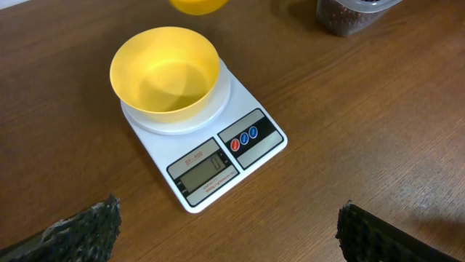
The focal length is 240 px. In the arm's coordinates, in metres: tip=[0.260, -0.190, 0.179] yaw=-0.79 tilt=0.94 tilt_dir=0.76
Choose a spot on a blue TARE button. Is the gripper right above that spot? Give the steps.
Blue TARE button: at (252, 131)
Where the gripper would land: (227, 240)
Gap right in the picture ≈ 0.029 m
Gap up in the picture ≈ 0.127 m
Picture right, in the arm's axes = (cos(yaw), sin(yaw)) = (cos(-0.79), sin(-0.79)) = (0.704, -0.710)
Picture up, in the arm's axes = (-sin(yaw), cos(yaw)) = (0.710, 0.704)
Move = gap right * picture right + gap up * picture up = 0.029 * (0.704, -0.710) + 0.127 * (0.710, 0.704) = (0.111, 0.069) m
Goal = tip + move = (0.260, -0.190) + (0.111, 0.069) = (0.371, -0.121) m
Distance to move = sqrt(0.111^2 + 0.069^2) = 0.131 m
Lined up (within 0.02 m)? 0.131 >= 0.02, so no
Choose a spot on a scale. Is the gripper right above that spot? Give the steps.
Scale: at (208, 149)
Where the gripper would land: (227, 240)
Gap right in the picture ≈ -0.025 m
Gap up in the picture ≈ 0.100 m
Picture right, in the arm's axes = (cos(yaw), sin(yaw)) = (cos(-0.79), sin(-0.79)) = (0.704, -0.710)
Picture up, in the arm's axes = (-sin(yaw), cos(yaw)) = (0.710, 0.704)
Move = gap right * picture right + gap up * picture up = -0.025 * (0.704, -0.710) + 0.100 * (0.710, 0.704) = (0.053, 0.088) m
Goal = tip + move = (0.260, -0.190) + (0.053, 0.088) = (0.313, -0.102) m
Distance to move = sqrt(0.053^2 + 0.088^2) = 0.103 m
Lined up (within 0.02 m)? 0.103 >= 0.02, so no
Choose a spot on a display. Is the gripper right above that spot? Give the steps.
Display: at (212, 166)
Where the gripper would land: (227, 240)
Gap right in the picture ≈ -0.019 m
Gap up in the picture ≈ 0.080 m
Picture right, in the arm's axes = (cos(yaw), sin(yaw)) = (cos(-0.79), sin(-0.79)) = (0.704, -0.710)
Picture up, in the arm's axes = (-sin(yaw), cos(yaw)) = (0.710, 0.704)
Move = gap right * picture right + gap up * picture up = -0.019 * (0.704, -0.710) + 0.080 * (0.710, 0.704) = (0.043, 0.070) m
Goal = tip + move = (0.260, -0.190) + (0.043, 0.070) = (0.303, -0.120) m
Distance to move = sqrt(0.043^2 + 0.070^2) = 0.082 m
Lined up (within 0.02 m)? 0.082 >= 0.02, so no
